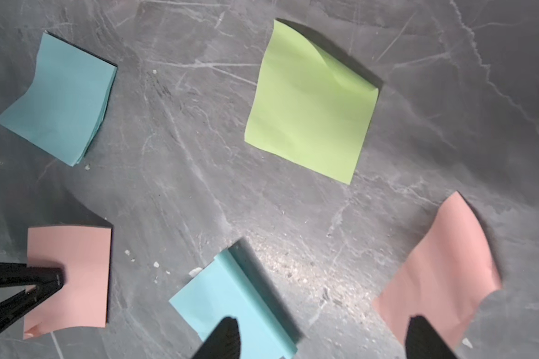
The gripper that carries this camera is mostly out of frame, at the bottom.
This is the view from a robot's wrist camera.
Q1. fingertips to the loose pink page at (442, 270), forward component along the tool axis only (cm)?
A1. 5.8 centimetres.

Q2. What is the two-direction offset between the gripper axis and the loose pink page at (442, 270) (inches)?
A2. 2.6 inches to the right, then 1.3 inches down.

